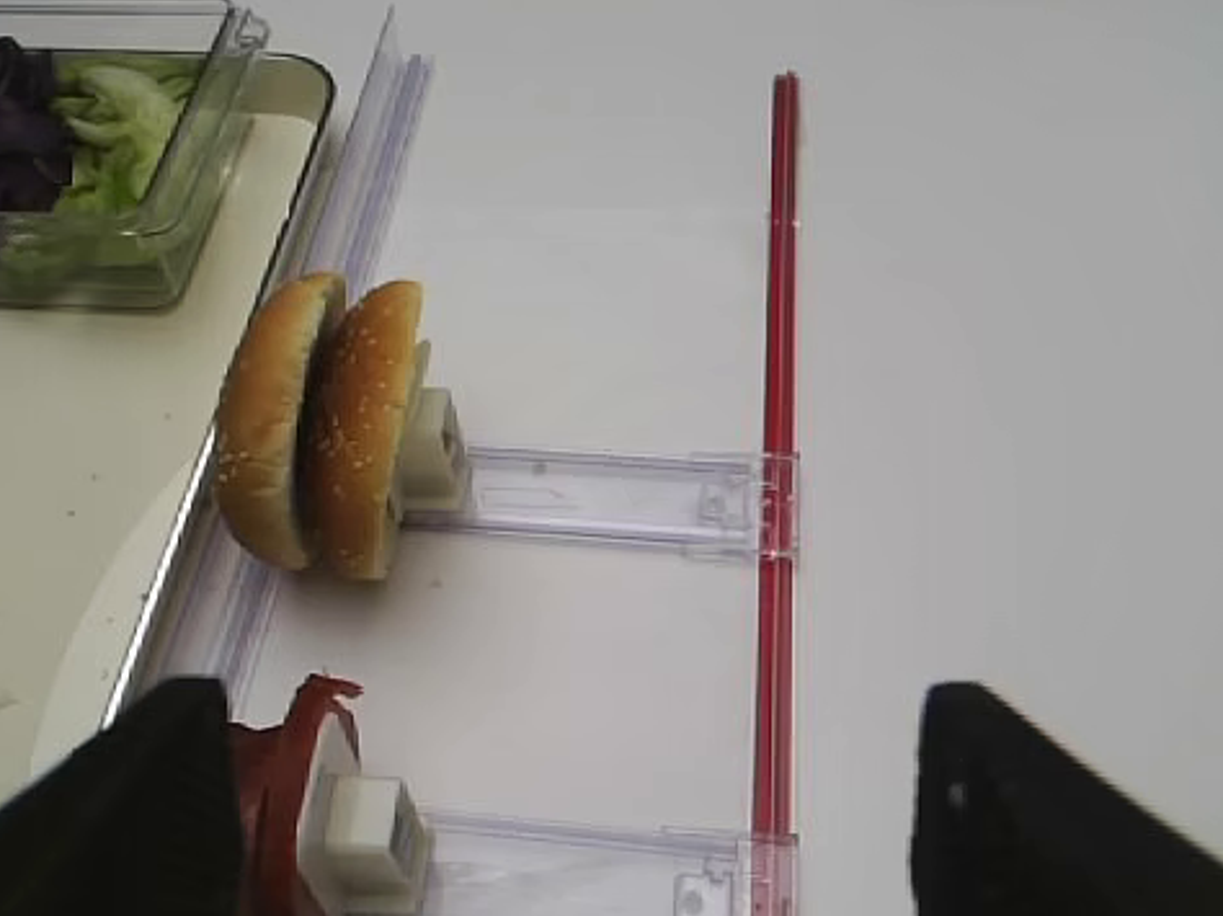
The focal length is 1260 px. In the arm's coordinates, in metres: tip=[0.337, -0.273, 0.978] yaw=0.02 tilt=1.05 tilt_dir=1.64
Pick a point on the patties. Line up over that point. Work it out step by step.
Patties: at (274, 839)
Spot straight below the gripper: below the image
Error right in the image ≈ -0.082 m
Error up in the image ≈ 0.058 m
Image right, in the arm's axes = (cos(yaw), sin(yaw)) = (cos(0.02), sin(0.02)) = (1.000, 0.020)
Image up, in the arm's axes = (-sin(yaw), cos(yaw)) = (-0.020, 1.000)
Move = error right × image right + error up × image up = -0.082 × (1.000, 0.020) + 0.058 × (-0.020, 1.000) = (-0.083, 0.056) m
Goal = tip + move = (0.337, -0.273) + (-0.083, 0.056) = (0.254, -0.217) m
Length of the move = √((-0.083)² + 0.056²) = 0.100 m
Lined up already (within 0.02 m)? 0.100 ≥ 0.02, so no
